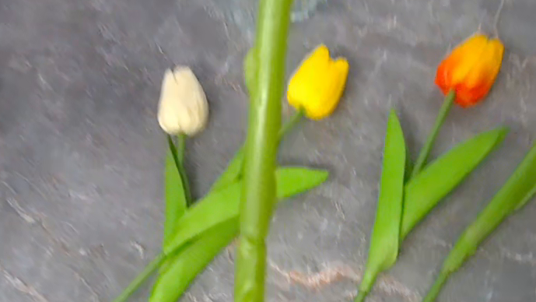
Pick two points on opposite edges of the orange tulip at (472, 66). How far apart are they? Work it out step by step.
Actual span ≈ 4.4 cm
Endpoints: (451, 94), (495, 38)
Span in pixels = √((495 − 451)² + (94 − 38)²) = 71 px
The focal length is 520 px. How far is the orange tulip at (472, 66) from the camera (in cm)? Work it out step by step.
Distance = focal length × actual span ÷ span in pixels = 520 × 4.4 ÷ 71 = 32.2 cm
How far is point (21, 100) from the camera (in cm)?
44.4
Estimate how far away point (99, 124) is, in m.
0.412
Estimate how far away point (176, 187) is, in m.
0.354
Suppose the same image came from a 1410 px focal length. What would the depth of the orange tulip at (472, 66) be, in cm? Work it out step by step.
Distance = focal length × actual span ÷ span in pixels = 1410 × 4.4 ÷ 71 = 87.4 cm
